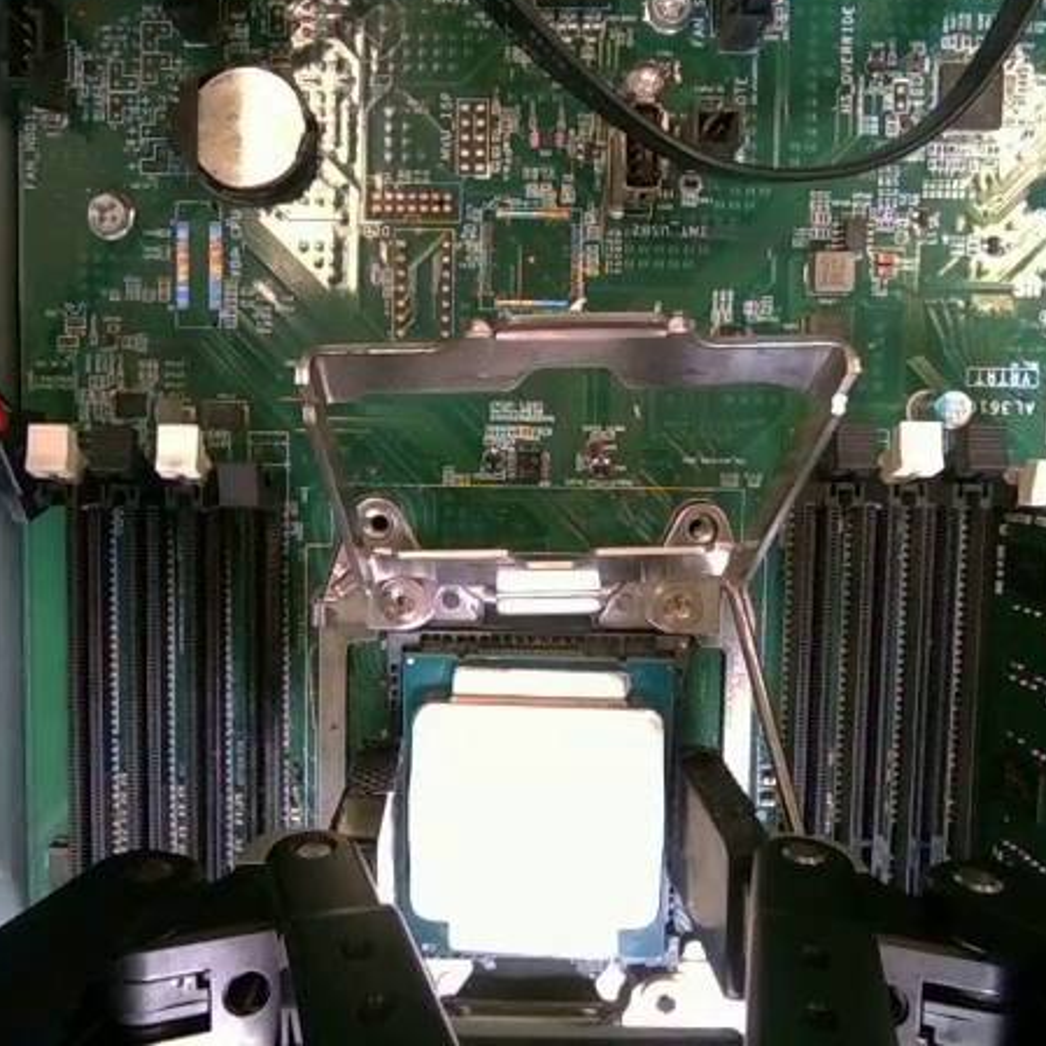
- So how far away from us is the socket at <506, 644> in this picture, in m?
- 0.156 m.
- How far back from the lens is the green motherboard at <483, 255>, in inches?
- 6.2 in.
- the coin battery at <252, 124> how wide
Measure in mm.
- 21 mm.
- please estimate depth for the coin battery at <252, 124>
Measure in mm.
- 151 mm.
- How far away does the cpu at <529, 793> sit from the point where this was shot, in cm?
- 15.3 cm.
